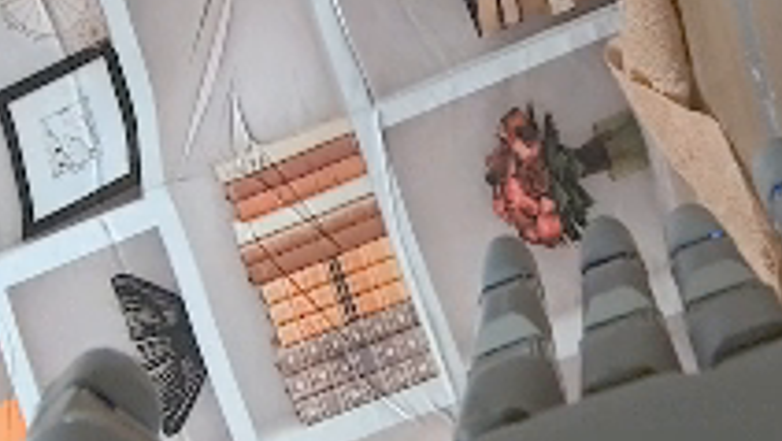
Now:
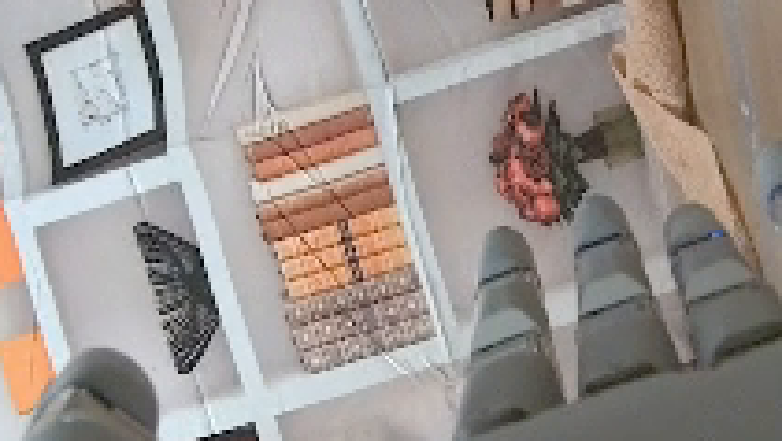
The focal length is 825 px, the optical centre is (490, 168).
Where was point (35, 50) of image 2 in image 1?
[2, 99]
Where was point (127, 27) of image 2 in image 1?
[98, 69]
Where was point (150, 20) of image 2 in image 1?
[120, 59]
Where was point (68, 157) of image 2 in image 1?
[40, 209]
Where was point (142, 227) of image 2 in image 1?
[120, 279]
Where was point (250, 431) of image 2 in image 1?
out of view
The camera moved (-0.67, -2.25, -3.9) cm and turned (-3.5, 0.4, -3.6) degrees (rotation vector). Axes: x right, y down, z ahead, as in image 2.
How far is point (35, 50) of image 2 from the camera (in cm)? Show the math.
In image 1: (2, 99)
Lens distortion: small, but non-square pixels can throw off triangulation
Depth ≈ 64.0 cm
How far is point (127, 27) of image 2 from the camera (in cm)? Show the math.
In image 1: (98, 69)
Lens distortion: small, but non-square pixels can throw off triangulation
Depth ≈ 63.9 cm
